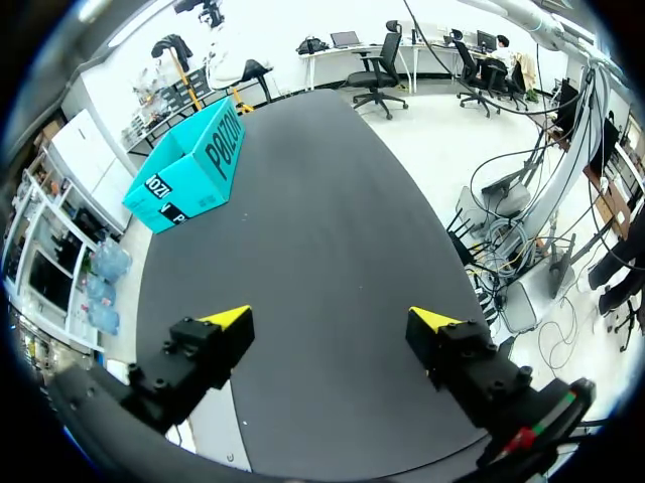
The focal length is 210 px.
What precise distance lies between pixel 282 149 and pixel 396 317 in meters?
0.498

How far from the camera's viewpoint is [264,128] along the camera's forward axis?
25.94 inches

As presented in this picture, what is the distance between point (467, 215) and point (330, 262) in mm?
932

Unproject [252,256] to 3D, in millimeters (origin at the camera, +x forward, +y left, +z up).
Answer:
(367, 135, -35)

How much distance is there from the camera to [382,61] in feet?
4.960

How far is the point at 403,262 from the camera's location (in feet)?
1.013

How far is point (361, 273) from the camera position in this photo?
0.314 meters

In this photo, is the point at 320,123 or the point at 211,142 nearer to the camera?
the point at 211,142

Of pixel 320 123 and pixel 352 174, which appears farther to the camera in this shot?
pixel 320 123

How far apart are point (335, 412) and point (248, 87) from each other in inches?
136.67

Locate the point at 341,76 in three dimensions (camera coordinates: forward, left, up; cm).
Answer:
(261.6, -22.1, 249.1)

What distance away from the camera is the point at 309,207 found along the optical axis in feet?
1.322

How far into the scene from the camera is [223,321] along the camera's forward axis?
0.080 metres

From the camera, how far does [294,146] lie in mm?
540

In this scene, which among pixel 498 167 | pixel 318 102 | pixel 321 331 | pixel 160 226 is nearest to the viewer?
pixel 321 331

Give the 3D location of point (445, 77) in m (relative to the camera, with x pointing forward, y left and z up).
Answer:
(2.588, -2.169, 2.902)

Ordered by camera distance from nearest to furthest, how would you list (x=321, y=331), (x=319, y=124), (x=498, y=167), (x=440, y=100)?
(x=321, y=331) < (x=319, y=124) < (x=498, y=167) < (x=440, y=100)

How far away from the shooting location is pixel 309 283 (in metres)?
0.320

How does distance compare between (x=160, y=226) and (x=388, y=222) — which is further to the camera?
(x=160, y=226)

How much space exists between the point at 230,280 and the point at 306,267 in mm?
145

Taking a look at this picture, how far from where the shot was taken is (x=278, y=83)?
2.511 m

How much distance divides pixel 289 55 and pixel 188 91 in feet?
4.819

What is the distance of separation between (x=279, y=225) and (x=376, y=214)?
179mm
